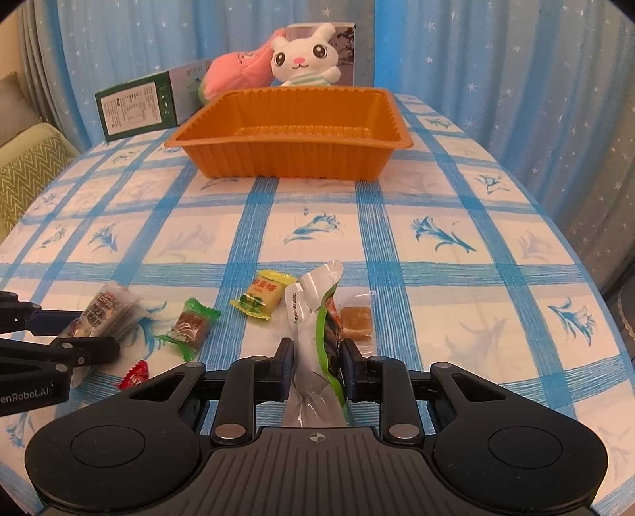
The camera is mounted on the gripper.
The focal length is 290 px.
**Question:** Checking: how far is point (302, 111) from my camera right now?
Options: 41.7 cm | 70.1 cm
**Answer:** 41.7 cm

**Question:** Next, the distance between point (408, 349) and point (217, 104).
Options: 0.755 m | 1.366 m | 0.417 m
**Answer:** 0.417 m

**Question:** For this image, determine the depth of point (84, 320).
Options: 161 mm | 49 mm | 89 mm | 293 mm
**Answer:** 161 mm

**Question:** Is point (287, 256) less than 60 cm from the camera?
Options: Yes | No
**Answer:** Yes

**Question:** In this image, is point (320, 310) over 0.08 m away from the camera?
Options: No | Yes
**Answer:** Yes

